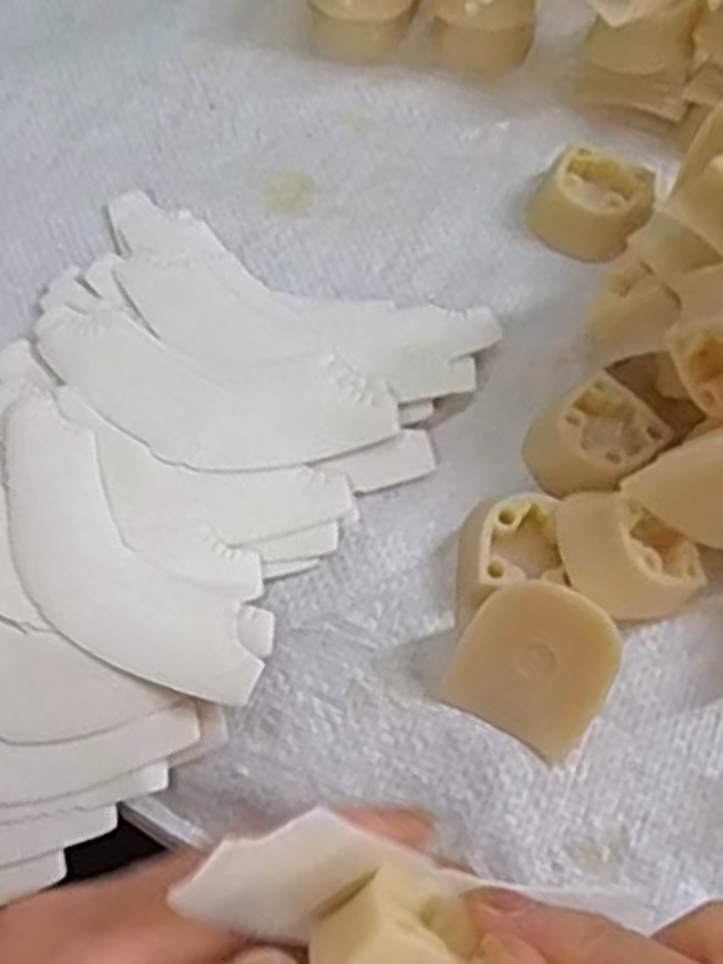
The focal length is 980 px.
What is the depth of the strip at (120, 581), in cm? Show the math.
Edges: (4, 428), (246, 703)
True span ≈ 10.8 cm
Apparent span = √((246 - 4)² + (703 - 428)²) = 366 px
Depth = focal length · true span / apparent span = 980 · 10.8 / 366 = 28.9 cm
